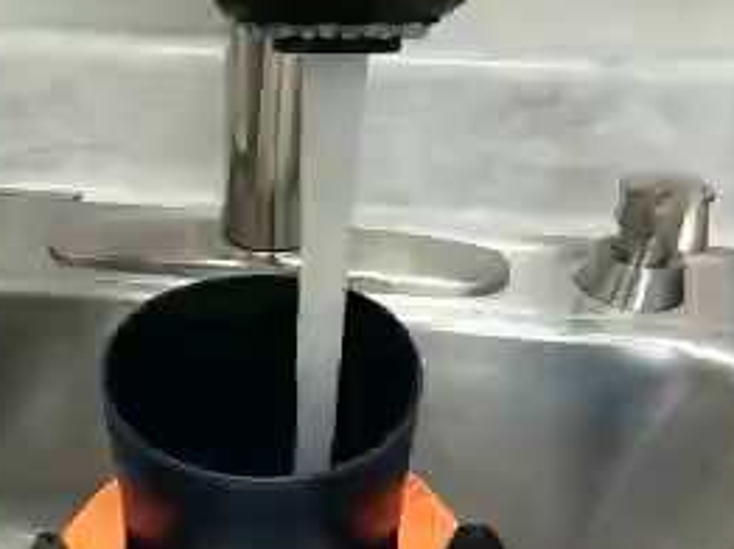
Check whether the distance from the camera to point (315,497) exceeds 20 centimeters.
No
Judging from the image, how far is point (4,295) from point (614,404)? Round it. Tell me briefly.
Approximately 33 centimeters.
What's the distance to point (12,525) from the camera position? Round it. Tell me briefly.
39 centimeters, roughly.
camera to point (82,9) distance pls
Round it. Tell me briefly.
Roughly 43 centimeters.
If you measured straight from point (51,410) to point (82,9) with a ruler, what would you get? Round it. Tell me briefly.
approx 25 centimeters
How far off is point (315,497) from point (12,525)? Round it. Tell me briefly.
Close to 38 centimeters.
point (570,264) vs point (4,295), which is further away
Answer in a sentence.
My answer is point (570,264).
